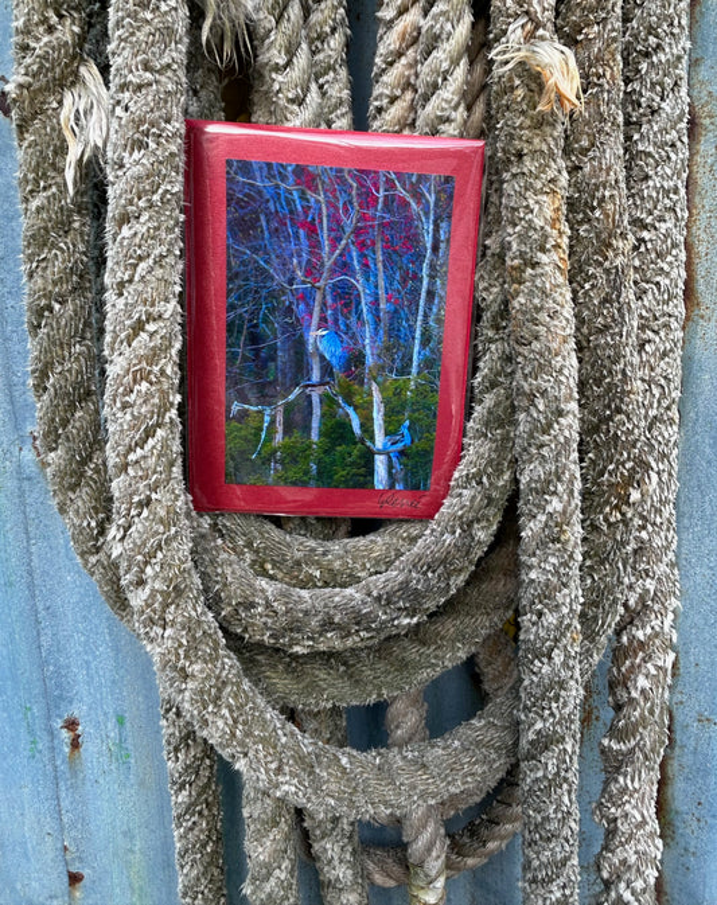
Input: Please work out how wide the frayed rope end at pixel (x=84, y=120) is.
Output: Around 2.1 cm, I'd say.
Input: How wide does the framed photograph measure?
Output: roughly 13.2 cm
Input: Let me know the depth of the frayed rope end at pixel (x=84, y=120).
Output: About 40.1 cm.
Input: What does the frayed rope end at pixel (x=84, y=120) measure lengthwise?
Output: Somewhere around 6.1 cm.
